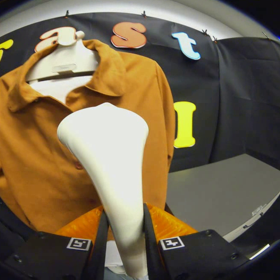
How far is the grey tabletop at column 225, row 191 to the surface at column 122, row 168?
Answer:
35.7 centimetres
Does the grey tabletop at column 225, row 191 or the white garment steamer at column 110, row 157 sit farther from the camera?
Answer:
The grey tabletop
Can you tell if the brown collared shirt at column 30, row 157 is more than 30 centimetres away from the camera? Yes or no?
Answer:
No
